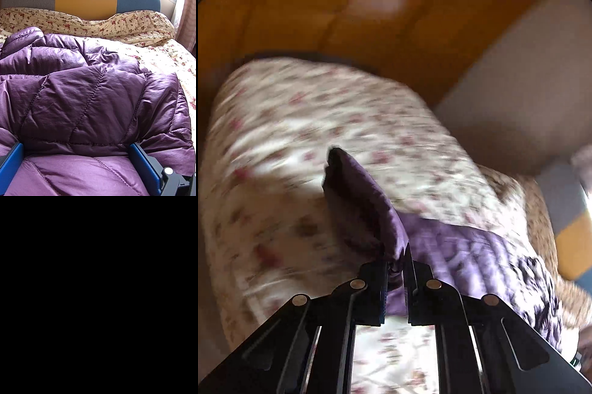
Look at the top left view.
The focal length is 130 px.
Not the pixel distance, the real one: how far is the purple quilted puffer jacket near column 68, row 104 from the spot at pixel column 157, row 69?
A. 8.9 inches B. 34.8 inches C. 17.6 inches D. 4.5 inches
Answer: A
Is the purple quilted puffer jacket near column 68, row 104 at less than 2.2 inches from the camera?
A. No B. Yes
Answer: A
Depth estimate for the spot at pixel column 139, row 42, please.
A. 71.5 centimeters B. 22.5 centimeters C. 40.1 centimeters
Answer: A
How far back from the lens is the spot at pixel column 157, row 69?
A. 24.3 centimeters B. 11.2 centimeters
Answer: A
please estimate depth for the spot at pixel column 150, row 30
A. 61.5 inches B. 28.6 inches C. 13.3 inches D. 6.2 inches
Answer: B
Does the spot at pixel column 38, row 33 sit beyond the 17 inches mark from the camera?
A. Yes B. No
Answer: B
